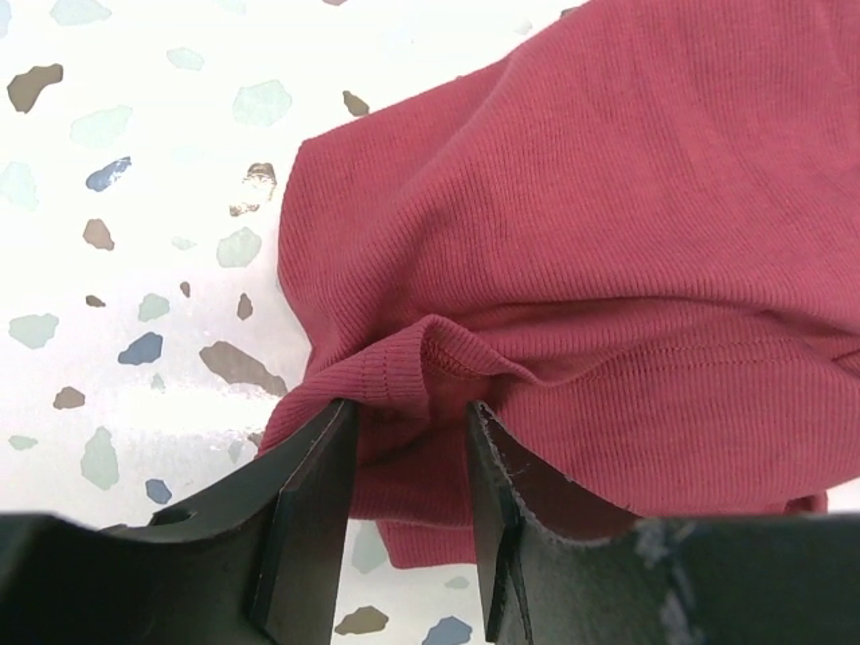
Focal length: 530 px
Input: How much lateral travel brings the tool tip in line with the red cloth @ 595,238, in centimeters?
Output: Just about 5.3cm to the right.
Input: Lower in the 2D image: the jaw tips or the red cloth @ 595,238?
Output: In the 2D image, the jaw tips appear lower than the red cloth @ 595,238.
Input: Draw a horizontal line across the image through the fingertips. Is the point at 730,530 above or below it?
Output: The point at 730,530 appears below the fingertips in the image.
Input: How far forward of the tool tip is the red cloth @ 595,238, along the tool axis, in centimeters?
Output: That'd be 3.7cm.
